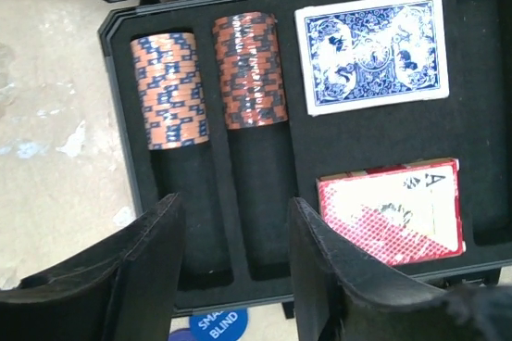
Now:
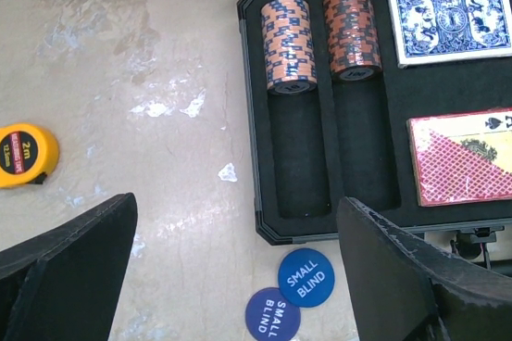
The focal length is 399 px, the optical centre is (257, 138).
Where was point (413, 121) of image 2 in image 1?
[322, 184]
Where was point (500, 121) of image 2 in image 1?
[419, 180]
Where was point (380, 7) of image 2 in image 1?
[285, 35]
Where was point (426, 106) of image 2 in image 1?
[339, 160]
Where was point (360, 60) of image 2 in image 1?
[258, 119]
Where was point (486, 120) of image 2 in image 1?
[404, 180]
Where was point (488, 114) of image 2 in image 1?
[407, 172]
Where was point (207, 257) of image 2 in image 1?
hidden
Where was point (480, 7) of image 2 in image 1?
[409, 37]
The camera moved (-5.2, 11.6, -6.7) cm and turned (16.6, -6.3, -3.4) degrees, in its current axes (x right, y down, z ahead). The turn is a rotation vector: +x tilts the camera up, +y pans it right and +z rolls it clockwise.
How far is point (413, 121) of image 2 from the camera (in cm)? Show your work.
Same point in image 1: (322, 184)
Lens distortion: small
Without the rotation = (322, 184) rotated by (-16.6, 6.3, 3.4) degrees = (369, 318)
Shift in y = 318 - 121 = 197 px
Pixels from centre = 318 - 138 = 180 px
Depth = (focal length * move down - pixels from centre * move ahead) / shift = (399 * 11.6 - 180 * (-6.7)) / 197 = (4628.4 - (-1206)) / 197 = 5834.4 / 197 = 29.6 cm
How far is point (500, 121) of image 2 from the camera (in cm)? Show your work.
Same point in image 1: (419, 180)
Lens distortion: small
Without the rotation = (419, 180) rotated by (-16.6, 6.3, 3.4) degrees = (482, 323)
Shift in y = 323 - 121 = 202 px
Pixels from centre = 323 - 138 = 185 px
Depth = (focal length * move down - pixels from centre * move ahead) / shift = (399 * 11.6 - 185 * (-6.7)) / 202 = (4628.4 - (-1239.5)) / 202 = 5867.9 / 202 = 29.0 cm
